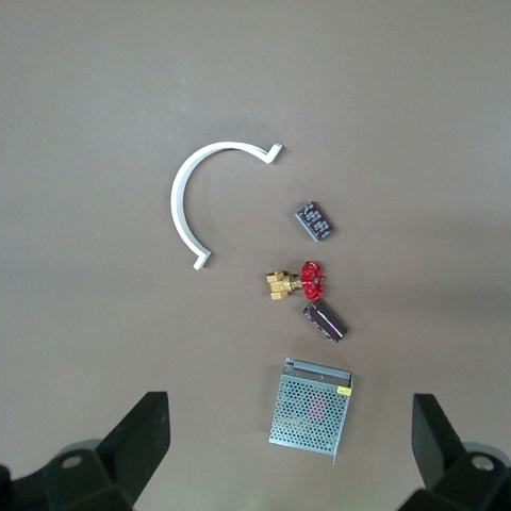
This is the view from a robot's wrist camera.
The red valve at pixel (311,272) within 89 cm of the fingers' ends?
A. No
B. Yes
B
